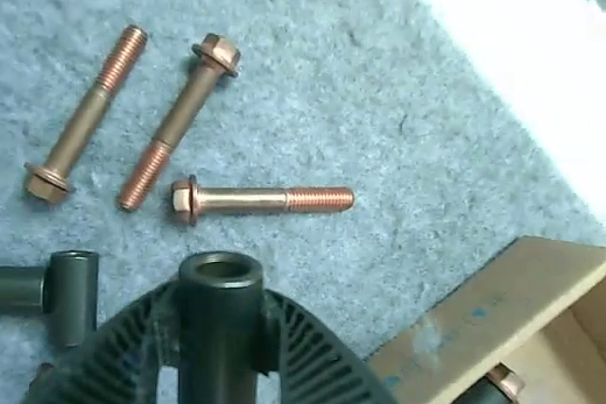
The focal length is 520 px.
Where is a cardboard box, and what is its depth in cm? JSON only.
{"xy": [530, 312], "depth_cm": 18.7}
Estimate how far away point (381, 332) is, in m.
0.231
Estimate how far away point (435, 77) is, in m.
0.229
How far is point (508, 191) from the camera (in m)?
0.237
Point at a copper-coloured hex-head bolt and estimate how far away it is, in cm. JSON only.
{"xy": [46, 182], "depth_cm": 19.3}
